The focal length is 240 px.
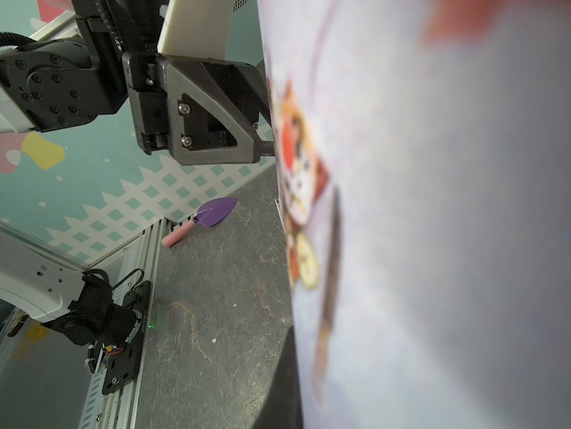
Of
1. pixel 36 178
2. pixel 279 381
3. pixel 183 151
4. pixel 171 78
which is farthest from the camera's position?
pixel 36 178

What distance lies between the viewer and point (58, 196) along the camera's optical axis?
0.646m

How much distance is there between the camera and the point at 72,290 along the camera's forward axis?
0.421 metres

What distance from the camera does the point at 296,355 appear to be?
77 millimetres

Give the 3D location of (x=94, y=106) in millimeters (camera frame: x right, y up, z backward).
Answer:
(-178, 95, -236)

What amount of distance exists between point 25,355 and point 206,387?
611 mm

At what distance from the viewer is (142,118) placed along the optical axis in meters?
0.177

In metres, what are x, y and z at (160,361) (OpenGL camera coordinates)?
(-0.227, -0.250, -0.458)

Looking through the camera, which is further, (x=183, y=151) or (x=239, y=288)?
(x=239, y=288)

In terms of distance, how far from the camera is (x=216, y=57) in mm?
188

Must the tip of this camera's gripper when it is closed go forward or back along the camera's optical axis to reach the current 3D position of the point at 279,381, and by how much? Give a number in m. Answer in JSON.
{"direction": "back", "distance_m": 0.026}

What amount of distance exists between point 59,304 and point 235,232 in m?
0.306

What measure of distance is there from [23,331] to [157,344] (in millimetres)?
554

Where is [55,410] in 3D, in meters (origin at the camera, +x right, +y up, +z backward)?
(-0.449, -0.357, -0.509)

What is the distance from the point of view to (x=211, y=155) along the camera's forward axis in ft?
0.591

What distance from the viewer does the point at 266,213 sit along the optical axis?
0.564m

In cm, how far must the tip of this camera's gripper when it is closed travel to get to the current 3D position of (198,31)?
19.8

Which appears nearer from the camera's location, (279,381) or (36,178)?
(279,381)

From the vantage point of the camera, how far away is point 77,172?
624 mm

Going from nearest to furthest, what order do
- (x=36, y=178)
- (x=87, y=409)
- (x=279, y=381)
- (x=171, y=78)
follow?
(x=279, y=381) → (x=171, y=78) → (x=87, y=409) → (x=36, y=178)

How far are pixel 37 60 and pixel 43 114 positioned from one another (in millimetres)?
43

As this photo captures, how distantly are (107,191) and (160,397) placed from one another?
499 millimetres

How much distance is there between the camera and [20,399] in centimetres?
57.3

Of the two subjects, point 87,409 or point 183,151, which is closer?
point 183,151

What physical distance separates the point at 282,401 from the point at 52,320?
52.8cm

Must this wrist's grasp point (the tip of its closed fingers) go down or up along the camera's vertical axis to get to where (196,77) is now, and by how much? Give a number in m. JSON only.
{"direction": "up", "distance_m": 0.134}

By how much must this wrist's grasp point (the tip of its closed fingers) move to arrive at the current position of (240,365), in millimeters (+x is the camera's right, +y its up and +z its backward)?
(-75, -168, -285)
